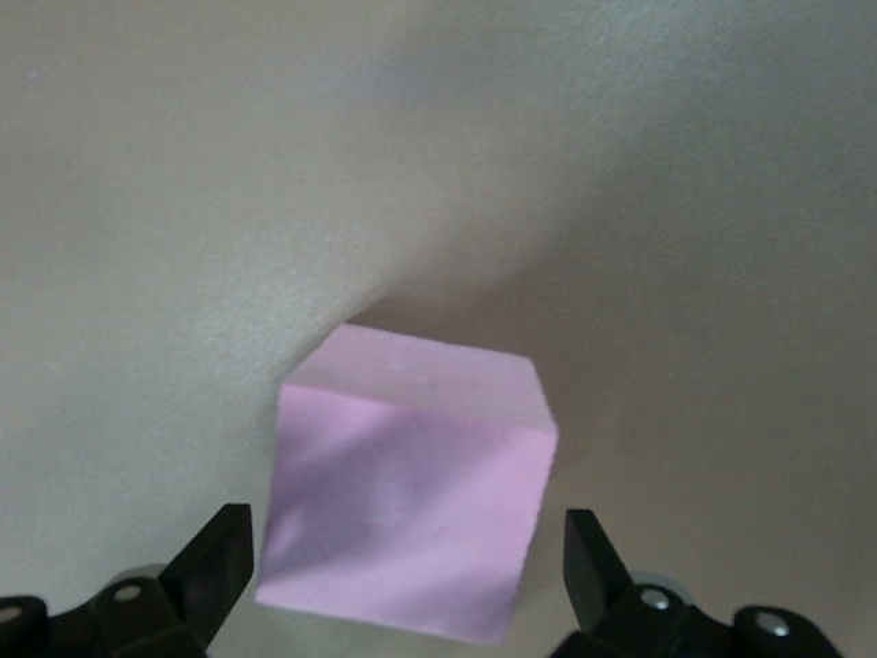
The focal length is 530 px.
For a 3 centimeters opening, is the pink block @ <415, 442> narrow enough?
No.

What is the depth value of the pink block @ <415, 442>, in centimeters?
12.0 centimeters.

